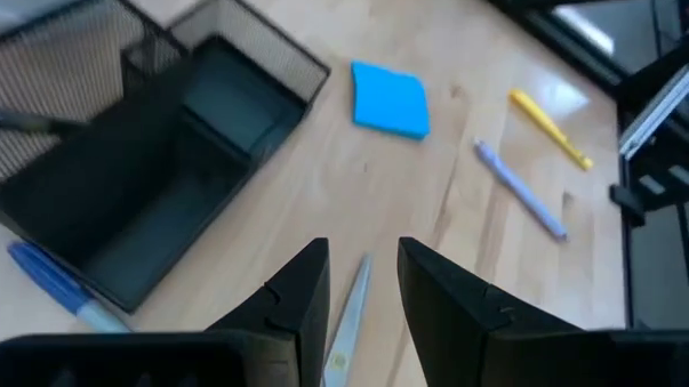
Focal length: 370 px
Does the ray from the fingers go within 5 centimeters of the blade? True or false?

false

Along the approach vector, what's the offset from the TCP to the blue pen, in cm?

6.9

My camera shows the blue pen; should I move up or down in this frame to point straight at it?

down

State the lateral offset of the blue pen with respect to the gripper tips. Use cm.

15.3 to the left

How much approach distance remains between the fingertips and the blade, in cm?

11.1

